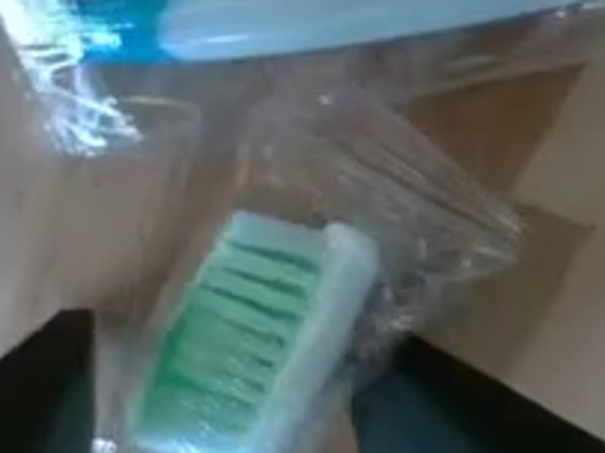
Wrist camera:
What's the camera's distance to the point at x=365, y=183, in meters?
~0.091 m
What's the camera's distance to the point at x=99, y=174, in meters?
~0.089 m
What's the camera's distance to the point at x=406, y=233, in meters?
~0.094 m
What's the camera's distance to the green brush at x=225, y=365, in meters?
~0.096 m
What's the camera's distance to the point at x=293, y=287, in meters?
~0.093 m
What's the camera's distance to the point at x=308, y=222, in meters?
~0.093 m
